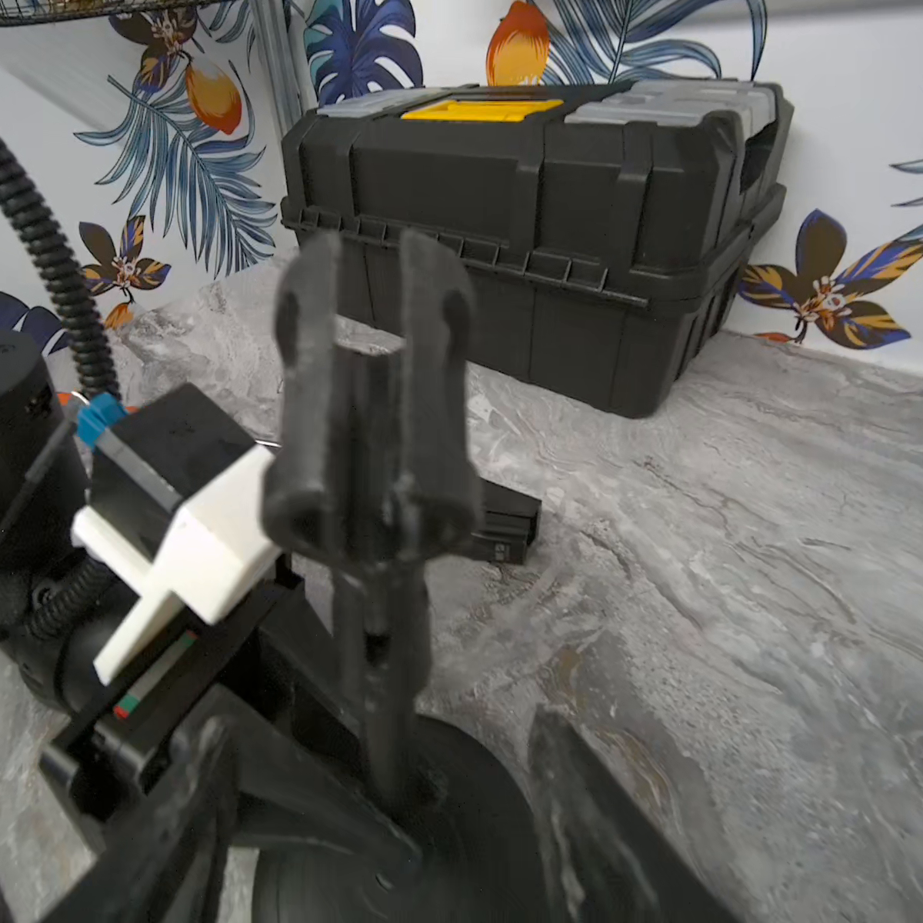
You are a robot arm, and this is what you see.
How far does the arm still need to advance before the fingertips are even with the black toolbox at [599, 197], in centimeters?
Roughly 30.0 centimeters.
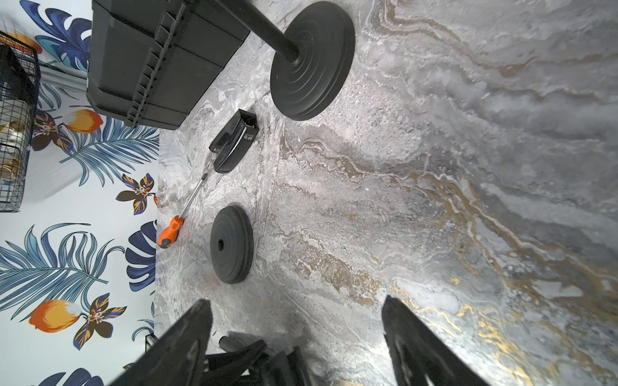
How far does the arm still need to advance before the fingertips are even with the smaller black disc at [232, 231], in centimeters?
Roughly 19.3 centimeters.
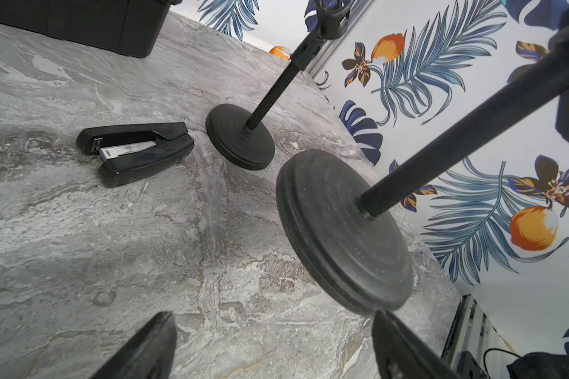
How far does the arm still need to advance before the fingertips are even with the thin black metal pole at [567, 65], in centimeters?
Roughly 4.7 centimeters.
